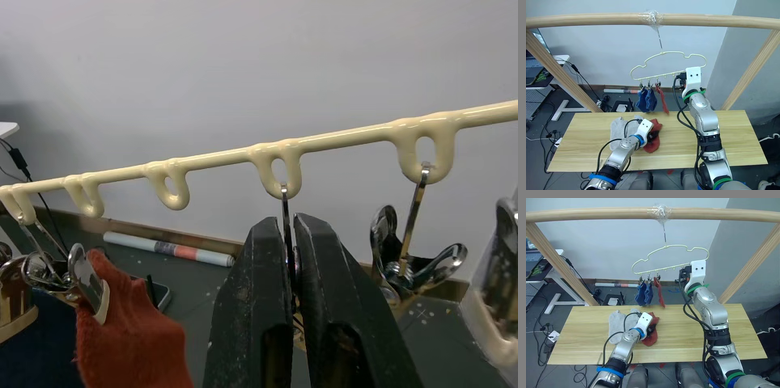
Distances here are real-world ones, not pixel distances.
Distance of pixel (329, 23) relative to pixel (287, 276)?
Around 75 centimeters.
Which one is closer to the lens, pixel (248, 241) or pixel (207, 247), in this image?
Closer: pixel (248, 241)
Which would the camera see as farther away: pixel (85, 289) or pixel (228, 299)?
Pixel (85, 289) sits farther back.
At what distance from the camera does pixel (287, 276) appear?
Estimated at 7 centimeters.
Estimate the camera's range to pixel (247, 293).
Estimated at 7 centimeters.
